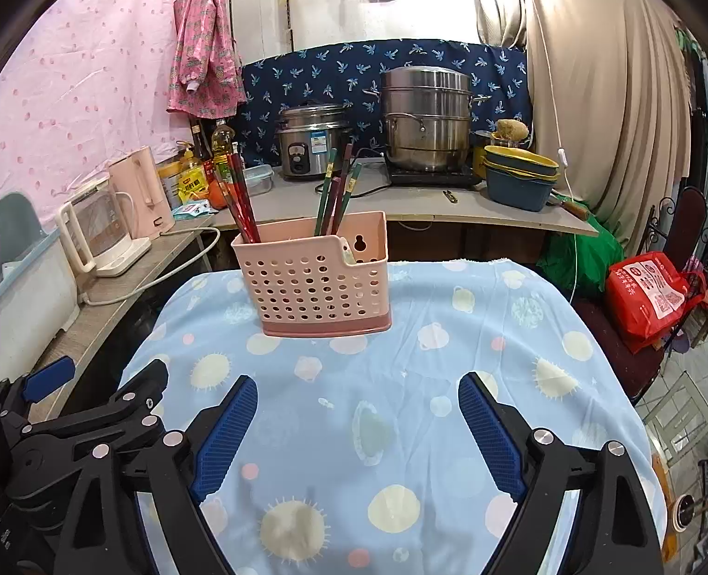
Estimate the distance from the camera to pixel (177, 437). (Unit: m) Digits only.
0.064
the depth at pixel (251, 128), in m? Digits only.
1.096
If I'm looking through this camera, how far away is pixel (180, 452), in m? Digits only.
0.059
